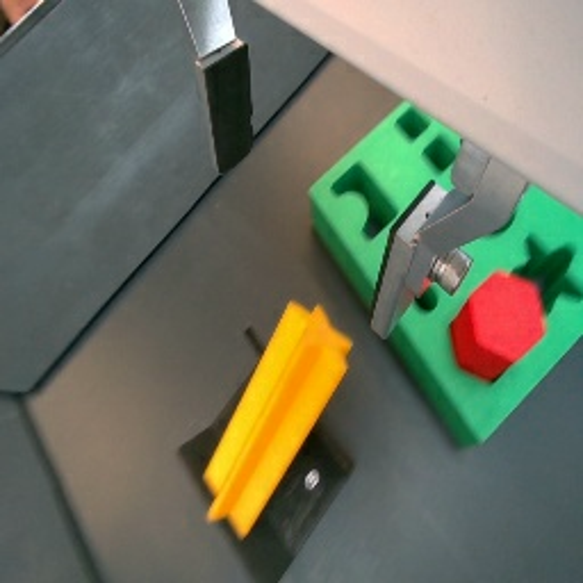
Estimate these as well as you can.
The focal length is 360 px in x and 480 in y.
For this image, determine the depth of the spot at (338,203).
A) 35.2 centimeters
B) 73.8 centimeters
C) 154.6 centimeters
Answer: A) 35.2 centimeters
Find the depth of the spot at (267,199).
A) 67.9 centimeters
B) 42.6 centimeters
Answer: B) 42.6 centimeters
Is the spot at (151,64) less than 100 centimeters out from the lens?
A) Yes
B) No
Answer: A) Yes
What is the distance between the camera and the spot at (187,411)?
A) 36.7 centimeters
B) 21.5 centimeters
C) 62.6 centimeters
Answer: A) 36.7 centimeters
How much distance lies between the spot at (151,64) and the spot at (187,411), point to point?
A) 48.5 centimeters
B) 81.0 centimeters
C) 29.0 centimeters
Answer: C) 29.0 centimeters
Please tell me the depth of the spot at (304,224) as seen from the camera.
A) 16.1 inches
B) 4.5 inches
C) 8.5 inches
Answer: A) 16.1 inches
